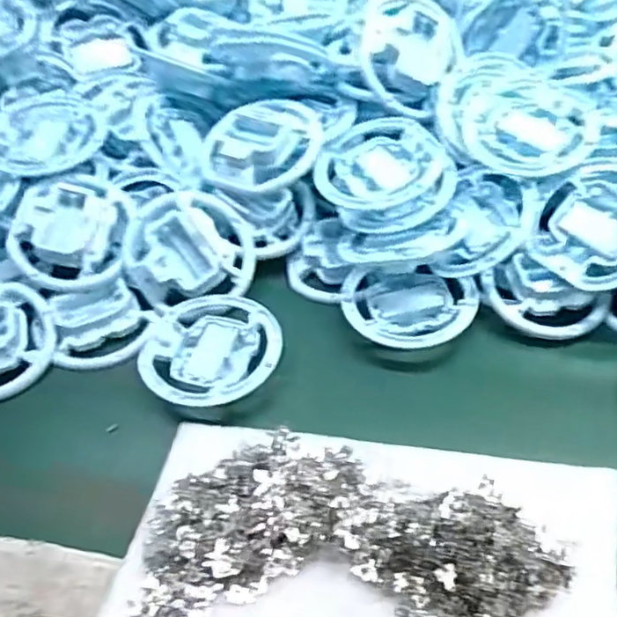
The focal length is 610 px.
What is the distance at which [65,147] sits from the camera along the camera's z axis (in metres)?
0.618

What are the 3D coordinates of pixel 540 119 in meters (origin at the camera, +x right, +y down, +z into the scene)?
(0.201, -0.152, 0.545)

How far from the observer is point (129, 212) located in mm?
568

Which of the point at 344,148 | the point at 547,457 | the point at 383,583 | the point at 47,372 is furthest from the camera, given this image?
the point at 344,148

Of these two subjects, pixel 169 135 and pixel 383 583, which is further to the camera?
pixel 169 135

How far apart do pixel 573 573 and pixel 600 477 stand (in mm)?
75

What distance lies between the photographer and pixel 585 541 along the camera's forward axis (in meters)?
0.347

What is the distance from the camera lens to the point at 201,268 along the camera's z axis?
52.1cm

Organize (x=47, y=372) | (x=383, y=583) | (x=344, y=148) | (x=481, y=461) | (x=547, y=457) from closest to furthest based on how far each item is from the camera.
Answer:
1. (x=383, y=583)
2. (x=481, y=461)
3. (x=547, y=457)
4. (x=47, y=372)
5. (x=344, y=148)

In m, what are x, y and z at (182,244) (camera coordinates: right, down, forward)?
(-0.097, -0.044, 0.536)

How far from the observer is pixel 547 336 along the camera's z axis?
0.482m

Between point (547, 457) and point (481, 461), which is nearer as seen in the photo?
point (481, 461)

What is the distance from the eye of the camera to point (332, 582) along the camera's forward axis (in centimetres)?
35.1

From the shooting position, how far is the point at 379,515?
372mm

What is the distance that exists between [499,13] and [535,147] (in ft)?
0.498

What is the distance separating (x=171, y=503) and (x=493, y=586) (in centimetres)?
21.2

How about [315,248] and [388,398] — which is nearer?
[388,398]

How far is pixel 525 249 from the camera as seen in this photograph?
487 mm

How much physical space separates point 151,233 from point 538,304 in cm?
31.5

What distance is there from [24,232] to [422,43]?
374 mm

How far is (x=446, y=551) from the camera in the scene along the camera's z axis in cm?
34.4

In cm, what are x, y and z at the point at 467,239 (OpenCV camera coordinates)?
(13.3, -5.0, 51.0)

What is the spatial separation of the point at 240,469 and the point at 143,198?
0.278 metres
